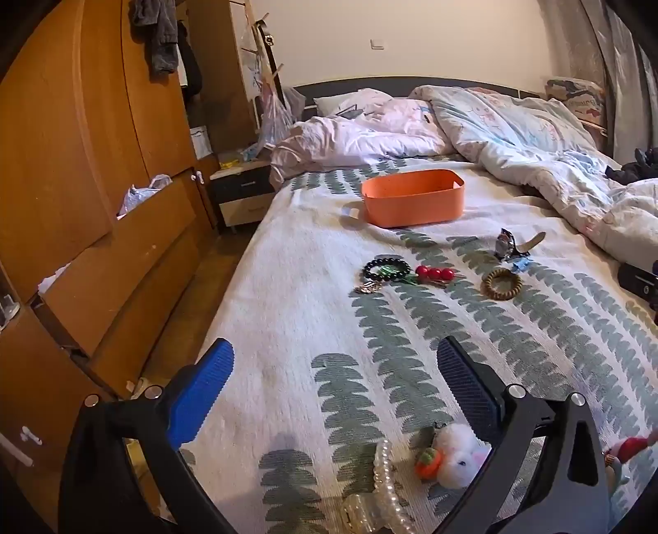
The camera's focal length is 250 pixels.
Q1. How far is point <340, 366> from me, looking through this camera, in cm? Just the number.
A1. 23.7

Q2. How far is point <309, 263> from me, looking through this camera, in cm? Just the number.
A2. 39.0

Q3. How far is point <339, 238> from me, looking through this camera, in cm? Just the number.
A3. 44.3

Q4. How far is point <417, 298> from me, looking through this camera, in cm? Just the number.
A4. 30.2

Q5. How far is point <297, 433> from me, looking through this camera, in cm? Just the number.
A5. 18.0

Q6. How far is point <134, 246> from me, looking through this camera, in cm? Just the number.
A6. 65.4

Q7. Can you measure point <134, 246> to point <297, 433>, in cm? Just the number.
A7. 80.6

